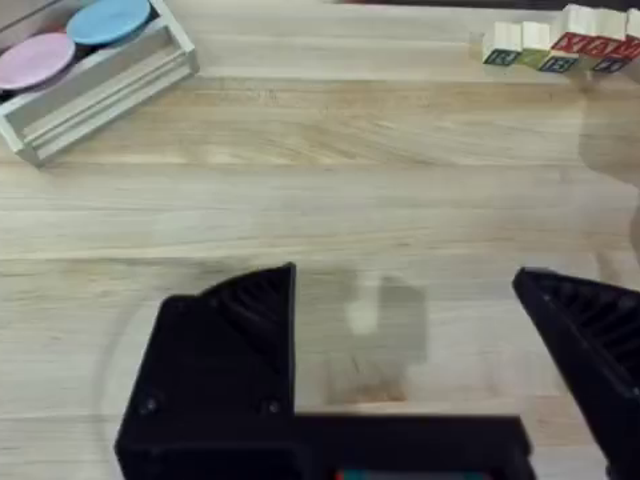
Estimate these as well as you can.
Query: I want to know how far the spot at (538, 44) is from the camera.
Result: around 0.508 meters
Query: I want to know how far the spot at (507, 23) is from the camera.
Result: around 0.514 meters
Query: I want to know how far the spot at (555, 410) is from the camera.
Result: around 0.469 meters
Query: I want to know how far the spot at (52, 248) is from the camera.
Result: around 0.438 meters
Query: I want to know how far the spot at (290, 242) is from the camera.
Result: around 0.468 meters
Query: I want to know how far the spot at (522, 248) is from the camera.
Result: around 0.496 meters
